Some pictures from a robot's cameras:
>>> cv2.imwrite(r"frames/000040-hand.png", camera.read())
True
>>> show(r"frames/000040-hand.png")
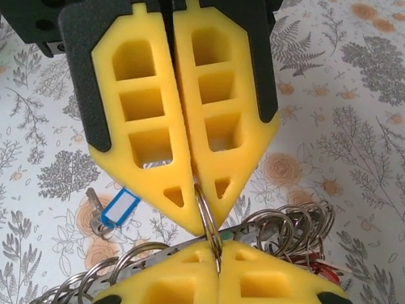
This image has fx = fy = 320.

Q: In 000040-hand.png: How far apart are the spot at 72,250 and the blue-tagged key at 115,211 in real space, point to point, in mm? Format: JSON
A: {"result_mm": 51}
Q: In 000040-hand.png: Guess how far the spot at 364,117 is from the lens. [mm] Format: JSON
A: {"result_mm": 373}
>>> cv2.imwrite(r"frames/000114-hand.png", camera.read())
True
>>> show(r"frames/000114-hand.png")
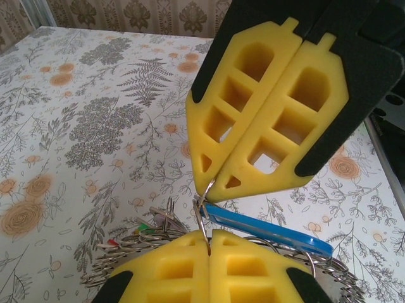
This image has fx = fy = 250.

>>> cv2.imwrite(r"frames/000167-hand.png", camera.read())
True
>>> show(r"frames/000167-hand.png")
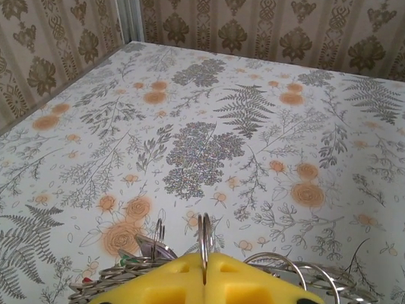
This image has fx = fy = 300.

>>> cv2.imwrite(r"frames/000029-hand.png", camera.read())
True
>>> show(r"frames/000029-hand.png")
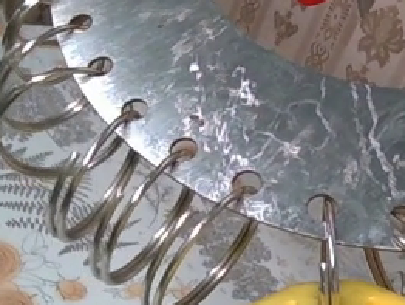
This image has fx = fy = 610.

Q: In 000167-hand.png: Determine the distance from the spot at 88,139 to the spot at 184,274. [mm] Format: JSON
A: {"result_mm": 403}
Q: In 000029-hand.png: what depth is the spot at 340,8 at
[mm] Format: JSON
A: {"result_mm": 706}
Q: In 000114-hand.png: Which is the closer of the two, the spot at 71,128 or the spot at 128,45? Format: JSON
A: {"result": "spot at 71,128"}
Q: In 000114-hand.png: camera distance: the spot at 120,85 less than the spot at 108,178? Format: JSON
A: {"result": false}
